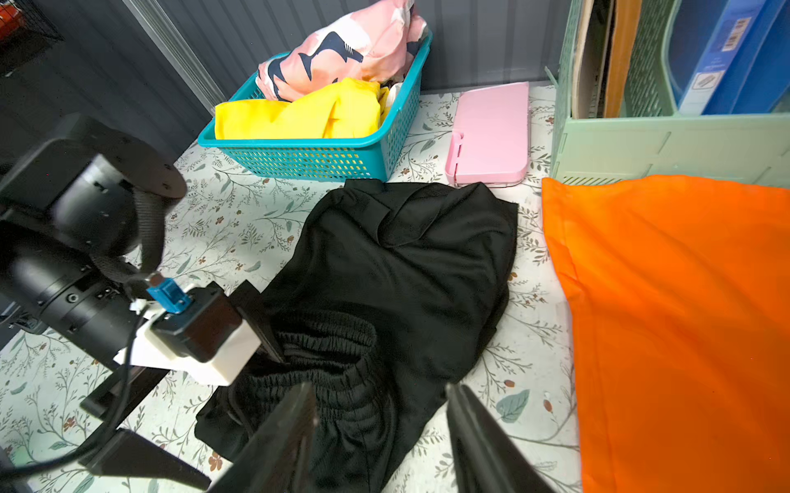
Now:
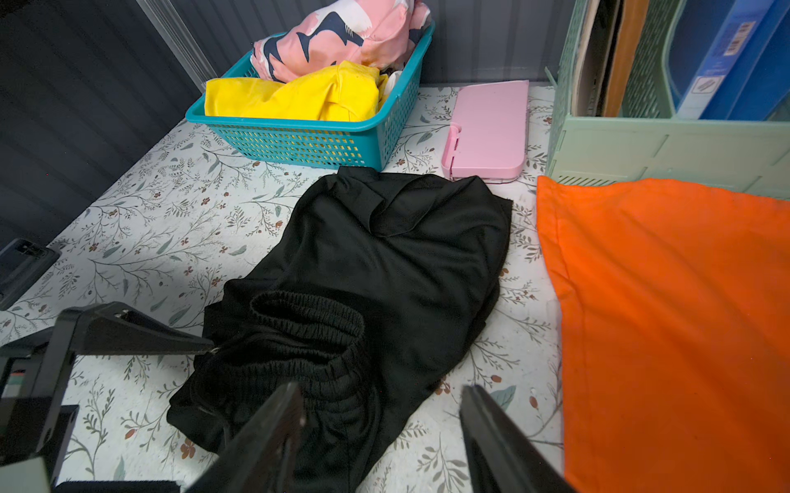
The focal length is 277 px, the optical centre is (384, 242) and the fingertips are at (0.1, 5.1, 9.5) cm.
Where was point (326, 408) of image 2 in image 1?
[343, 417]
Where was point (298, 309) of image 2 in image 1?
[312, 324]
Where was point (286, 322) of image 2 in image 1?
[301, 336]
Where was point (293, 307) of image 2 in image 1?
[307, 323]
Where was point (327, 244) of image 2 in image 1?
[337, 257]
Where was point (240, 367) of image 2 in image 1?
[261, 378]
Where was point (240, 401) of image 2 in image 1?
[263, 410]
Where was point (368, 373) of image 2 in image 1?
[382, 382]
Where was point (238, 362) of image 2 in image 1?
[260, 373]
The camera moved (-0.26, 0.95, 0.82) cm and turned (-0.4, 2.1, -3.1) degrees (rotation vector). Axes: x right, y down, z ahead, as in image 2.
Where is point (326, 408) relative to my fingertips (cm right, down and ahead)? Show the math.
Same point in image 1: (343, 417)
Lens distortion: small
With the camera's turn undone = (343, 417) rotated by (0.4, -2.1, 3.1) degrees = (323, 413)
Disparity in y = 413 - 408 = 5 px, too small to triangulate
Depth: about 23.4 cm
Right of the camera: about -4.9 cm
Down from the camera: about 13.1 cm
Offset = (right, down, depth) - fingertips = (-4.9, 13.1, 23.4) - (0.1, 5.1, 9.5) = (-5.0, 8.0, 13.9) cm
Between the fingers? no
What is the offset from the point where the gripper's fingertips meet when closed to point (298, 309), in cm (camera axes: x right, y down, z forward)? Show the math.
Same point in image 1: (312, 324)
Lens distortion: small
With the camera's turn undone = (312, 324) rotated by (0.4, -2.1, 3.1) degrees = (297, 318)
Disparity in y = 318 - 309 = 9 px, too small to triangulate
Depth: about 28.5 cm
Right of the camera: about -8.8 cm
Down from the camera: about 6.4 cm
Offset = (right, down, depth) - fingertips = (-8.8, 6.4, 28.5) - (0.1, 5.1, 9.5) = (-8.9, 1.3, 19.0) cm
Between the fingers? no
